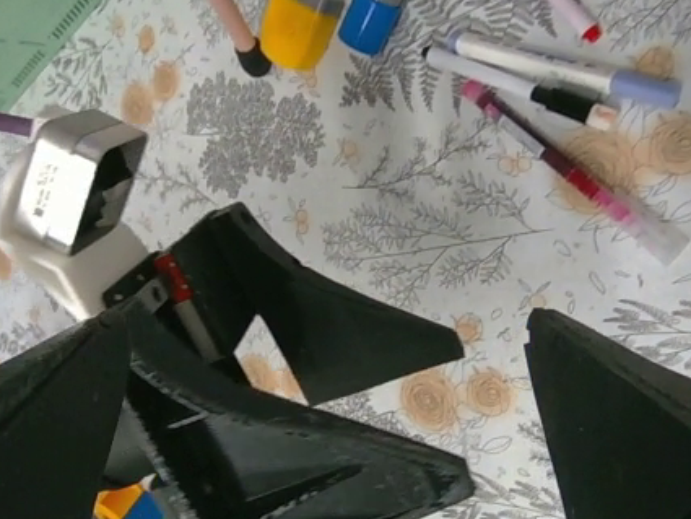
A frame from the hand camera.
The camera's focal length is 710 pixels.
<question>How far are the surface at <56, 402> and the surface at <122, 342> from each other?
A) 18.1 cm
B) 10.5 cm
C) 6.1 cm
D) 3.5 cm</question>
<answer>D</answer>
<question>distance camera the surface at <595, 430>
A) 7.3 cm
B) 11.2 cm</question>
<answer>B</answer>
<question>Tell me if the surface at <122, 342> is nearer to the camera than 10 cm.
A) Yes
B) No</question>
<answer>B</answer>
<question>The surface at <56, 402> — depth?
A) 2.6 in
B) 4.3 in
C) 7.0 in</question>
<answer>B</answer>
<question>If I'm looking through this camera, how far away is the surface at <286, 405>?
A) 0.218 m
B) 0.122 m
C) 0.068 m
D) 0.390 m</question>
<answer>A</answer>
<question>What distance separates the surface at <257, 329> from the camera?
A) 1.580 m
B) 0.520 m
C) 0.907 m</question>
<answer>B</answer>
